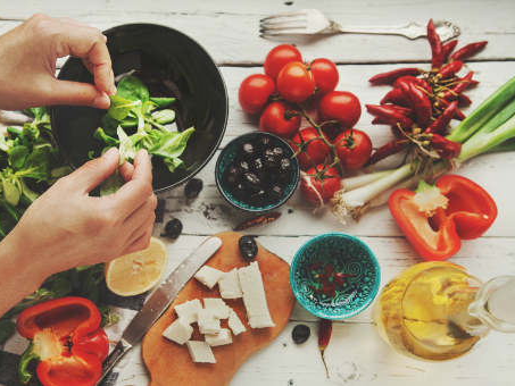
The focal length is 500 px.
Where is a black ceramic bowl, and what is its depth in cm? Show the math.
Location: (163, 78)
Endpoints: (51, 108), (224, 90)
Span in pixels = sqrt((224 - 51)^2 + (108 - 90)^2) = 174 px
Physical span: about 16.5 cm
Depth = focal length * physical span / span in pixels = 500 * 16.5 / 174 = 47.4 cm
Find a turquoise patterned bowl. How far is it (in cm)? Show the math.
Location: (334, 276)
Endpoints: (291, 268), (379, 283)
Span in pixels = sqrt((379 - 291)^2 + (283 - 268)^2) = 89 px
Physical span: about 8.8 cm
Depth = focal length * physical span / span in pixels = 500 * 8.8 / 89 = 49.4 cm
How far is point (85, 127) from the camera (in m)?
0.48
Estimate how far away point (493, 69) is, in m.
0.54
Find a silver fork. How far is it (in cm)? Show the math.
Location: (327, 25)
Endpoints: (259, 23), (459, 32)
Span in pixels = sqrt((459 - 259)^2 + (32 - 23)^2) = 200 px
Physical span: about 21.0 cm
Depth = focal length * physical span / span in pixels = 500 * 21.0 / 200 = 52.5 cm
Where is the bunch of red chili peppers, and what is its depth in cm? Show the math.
Location: (424, 102)
Endpoints: (366, 166), (457, 41)
Span in pixels = sqrt((457 - 366)^2 + (166 - 41)^2) = 155 px
Physical span: about 15.3 cm
Depth = focal length * physical span / span in pixels = 500 * 15.3 / 155 = 49.4 cm
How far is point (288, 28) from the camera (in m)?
0.53
